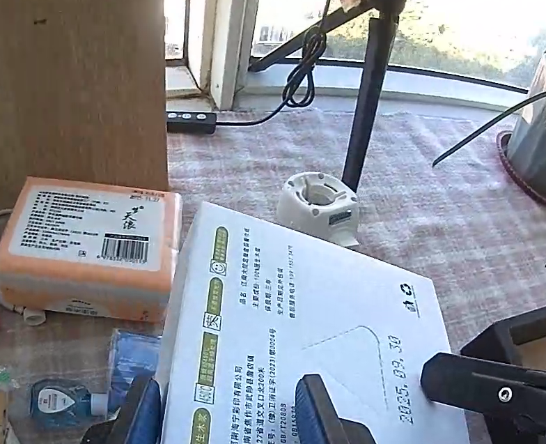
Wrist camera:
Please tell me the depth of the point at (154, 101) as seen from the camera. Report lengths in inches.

Approx. 10.9 inches.

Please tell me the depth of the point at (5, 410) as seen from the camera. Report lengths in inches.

Approx. 7.0 inches.

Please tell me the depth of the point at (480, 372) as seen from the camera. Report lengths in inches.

Approx. 4.8 inches.

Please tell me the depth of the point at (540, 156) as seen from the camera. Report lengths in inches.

Approx. 15.8 inches.

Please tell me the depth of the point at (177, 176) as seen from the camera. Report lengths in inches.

Approx. 13.6 inches.

